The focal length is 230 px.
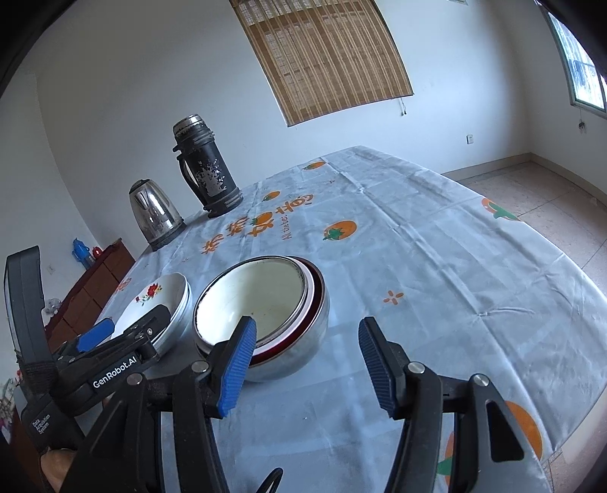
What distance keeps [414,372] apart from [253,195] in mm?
728

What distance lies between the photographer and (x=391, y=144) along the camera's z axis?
5.896ft

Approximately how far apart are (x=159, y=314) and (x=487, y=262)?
0.33 meters

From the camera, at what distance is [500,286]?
6.85 inches

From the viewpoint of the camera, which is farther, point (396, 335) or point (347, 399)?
point (396, 335)

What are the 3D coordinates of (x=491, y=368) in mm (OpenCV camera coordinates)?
(146, 84, 124)

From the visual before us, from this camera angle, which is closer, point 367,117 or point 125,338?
point 125,338

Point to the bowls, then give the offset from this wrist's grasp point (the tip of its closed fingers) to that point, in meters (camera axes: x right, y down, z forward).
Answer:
(265, 296), offset (-0.043, 0.000, 0.107)

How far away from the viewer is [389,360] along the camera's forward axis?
0.263 ft

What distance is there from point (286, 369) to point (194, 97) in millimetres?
2104

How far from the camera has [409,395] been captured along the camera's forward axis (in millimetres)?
64

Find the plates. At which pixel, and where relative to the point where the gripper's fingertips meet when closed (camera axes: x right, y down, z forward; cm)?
(151, 299), offset (-27.8, 3.2, 21.9)

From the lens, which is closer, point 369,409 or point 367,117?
point 369,409

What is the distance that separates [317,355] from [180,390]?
15.7 cm

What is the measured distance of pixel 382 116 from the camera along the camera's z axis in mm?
1654

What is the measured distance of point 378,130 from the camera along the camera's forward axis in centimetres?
172.3

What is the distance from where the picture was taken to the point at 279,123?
65.14 inches

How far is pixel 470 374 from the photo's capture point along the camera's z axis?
0.431ft

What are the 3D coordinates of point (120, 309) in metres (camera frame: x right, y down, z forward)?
(-0.476, 0.125, 0.448)
